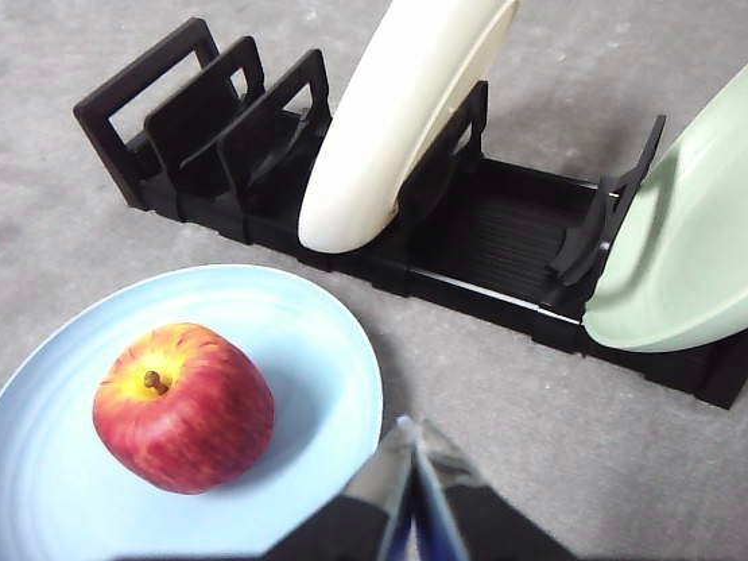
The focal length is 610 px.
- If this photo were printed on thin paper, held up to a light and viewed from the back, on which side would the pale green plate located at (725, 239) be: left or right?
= left
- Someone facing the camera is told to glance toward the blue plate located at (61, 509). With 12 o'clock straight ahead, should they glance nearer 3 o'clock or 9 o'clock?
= 3 o'clock
